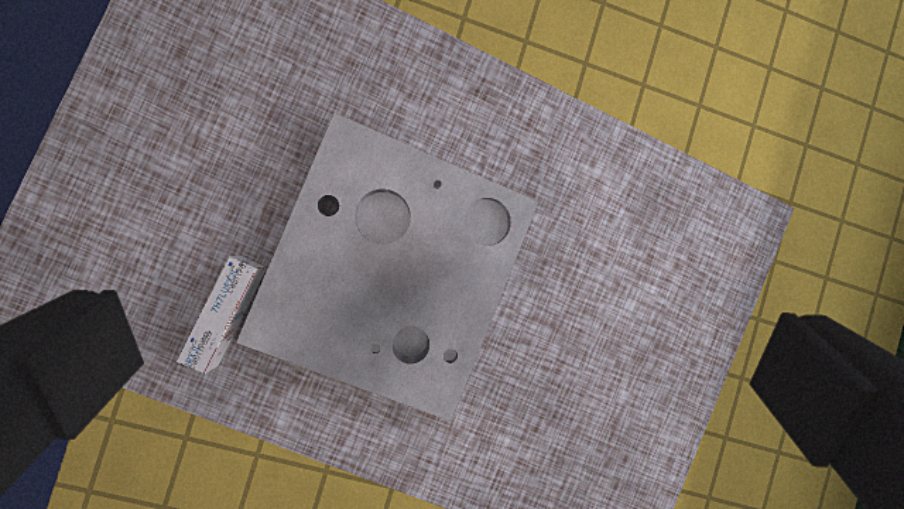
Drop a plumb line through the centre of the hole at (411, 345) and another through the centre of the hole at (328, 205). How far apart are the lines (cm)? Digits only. 12.8
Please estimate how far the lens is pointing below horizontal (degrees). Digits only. 83
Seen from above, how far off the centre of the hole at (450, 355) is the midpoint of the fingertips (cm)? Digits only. 7.7
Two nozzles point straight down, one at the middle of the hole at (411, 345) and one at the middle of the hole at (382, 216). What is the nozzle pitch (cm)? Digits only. 10.5
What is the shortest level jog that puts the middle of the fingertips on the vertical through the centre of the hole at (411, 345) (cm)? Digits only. 5.9
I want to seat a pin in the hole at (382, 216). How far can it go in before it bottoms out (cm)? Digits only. 1.8
